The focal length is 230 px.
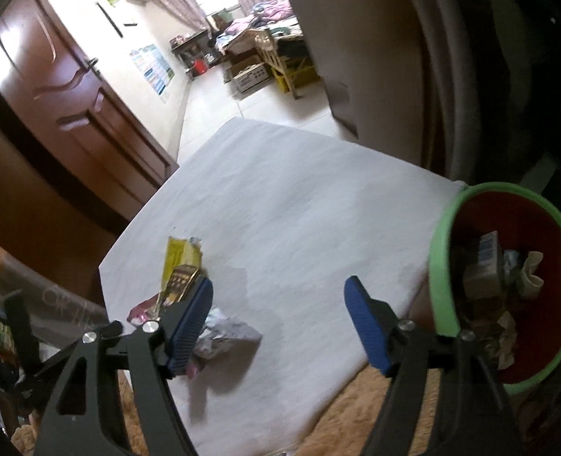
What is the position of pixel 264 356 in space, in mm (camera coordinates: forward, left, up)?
(222, 17, -141)

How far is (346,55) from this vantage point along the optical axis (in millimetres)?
364

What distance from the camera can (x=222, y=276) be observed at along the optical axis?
299 millimetres

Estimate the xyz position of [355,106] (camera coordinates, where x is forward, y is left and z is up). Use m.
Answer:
(0.489, -0.186, 0.298)

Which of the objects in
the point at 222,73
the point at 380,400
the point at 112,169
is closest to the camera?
the point at 380,400

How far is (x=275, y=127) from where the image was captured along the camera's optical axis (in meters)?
0.44

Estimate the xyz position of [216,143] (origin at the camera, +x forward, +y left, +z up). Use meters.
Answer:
(0.500, 0.150, 0.199)

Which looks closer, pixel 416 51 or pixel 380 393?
pixel 380 393

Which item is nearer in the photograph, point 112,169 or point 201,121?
point 112,169

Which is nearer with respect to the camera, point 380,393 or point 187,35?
point 380,393

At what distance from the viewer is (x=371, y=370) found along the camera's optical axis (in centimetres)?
17.0

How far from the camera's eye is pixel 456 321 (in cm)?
12.9

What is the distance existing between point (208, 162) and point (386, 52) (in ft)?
1.34

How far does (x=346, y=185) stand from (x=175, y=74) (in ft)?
10.85

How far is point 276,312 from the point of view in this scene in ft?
0.81

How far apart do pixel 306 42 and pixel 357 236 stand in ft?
3.21

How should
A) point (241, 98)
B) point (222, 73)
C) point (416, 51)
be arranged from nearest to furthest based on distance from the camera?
point (416, 51)
point (241, 98)
point (222, 73)

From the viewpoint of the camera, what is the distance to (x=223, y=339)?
210 millimetres

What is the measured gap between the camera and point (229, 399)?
0.673 feet

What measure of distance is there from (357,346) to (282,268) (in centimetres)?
12.7

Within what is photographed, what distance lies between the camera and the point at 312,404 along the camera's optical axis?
0.579 ft

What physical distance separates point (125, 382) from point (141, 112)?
1627 millimetres

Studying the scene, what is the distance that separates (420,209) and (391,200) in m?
0.04
